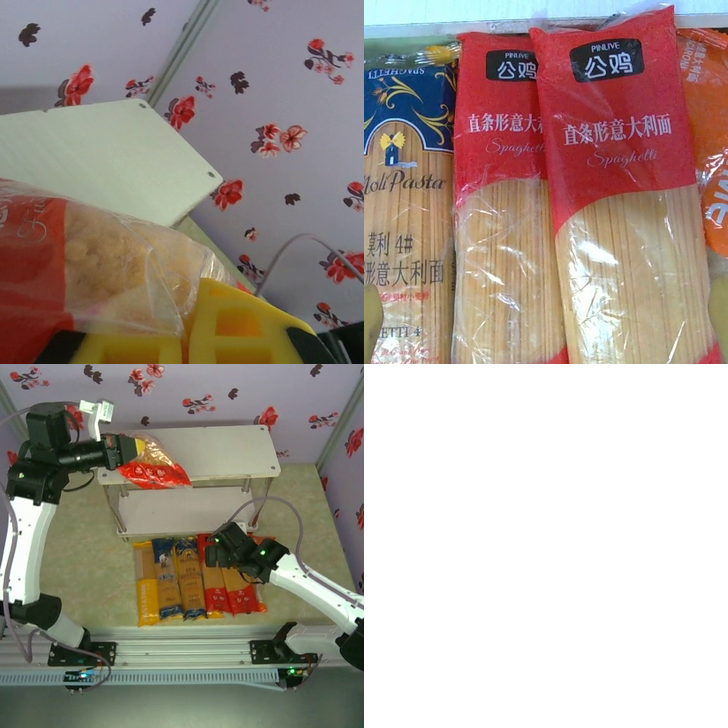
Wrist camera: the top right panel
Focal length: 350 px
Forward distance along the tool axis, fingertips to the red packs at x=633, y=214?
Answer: 9.2 centimetres
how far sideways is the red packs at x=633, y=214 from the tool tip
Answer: Right 5.1 centimetres
